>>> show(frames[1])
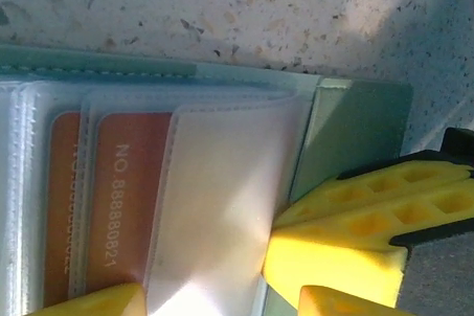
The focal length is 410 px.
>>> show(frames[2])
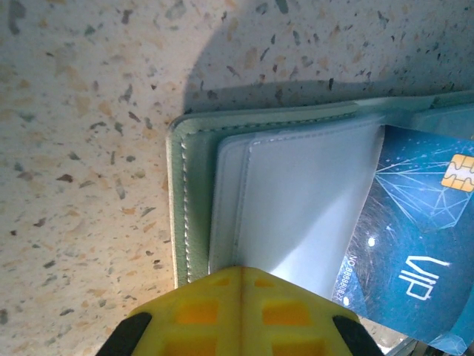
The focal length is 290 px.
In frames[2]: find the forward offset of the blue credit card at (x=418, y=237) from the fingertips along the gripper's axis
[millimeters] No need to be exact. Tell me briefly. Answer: Estimated 14mm.
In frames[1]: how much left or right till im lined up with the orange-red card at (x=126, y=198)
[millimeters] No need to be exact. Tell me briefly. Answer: Roughly 19mm to the left for the orange-red card at (x=126, y=198).
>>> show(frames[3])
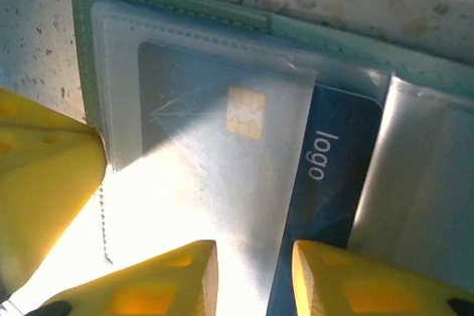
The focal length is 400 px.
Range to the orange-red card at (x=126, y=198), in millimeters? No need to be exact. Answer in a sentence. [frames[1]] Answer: It's about 83mm away.
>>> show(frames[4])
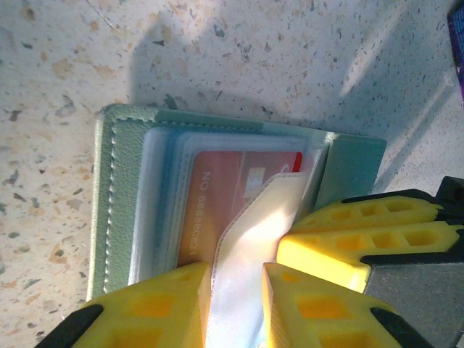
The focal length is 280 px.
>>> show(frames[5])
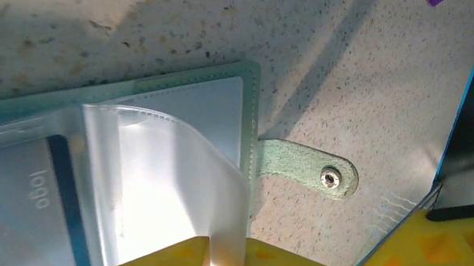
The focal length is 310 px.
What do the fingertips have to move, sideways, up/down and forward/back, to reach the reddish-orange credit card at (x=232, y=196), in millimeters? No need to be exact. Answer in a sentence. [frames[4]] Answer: It needs 1mm to the left, 25mm up and 9mm forward.
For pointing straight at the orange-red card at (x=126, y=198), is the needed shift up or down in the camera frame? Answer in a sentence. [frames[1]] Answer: Move up in the image.
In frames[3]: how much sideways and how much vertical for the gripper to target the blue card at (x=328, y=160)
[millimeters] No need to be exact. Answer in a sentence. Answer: Jog 14mm to the right and 29mm up.
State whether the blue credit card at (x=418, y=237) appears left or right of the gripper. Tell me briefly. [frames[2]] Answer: right
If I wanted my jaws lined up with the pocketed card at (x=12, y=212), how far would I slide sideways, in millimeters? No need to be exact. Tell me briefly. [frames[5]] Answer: 57mm to the left.
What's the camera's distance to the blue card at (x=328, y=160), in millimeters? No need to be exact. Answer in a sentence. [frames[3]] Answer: That's 78mm.
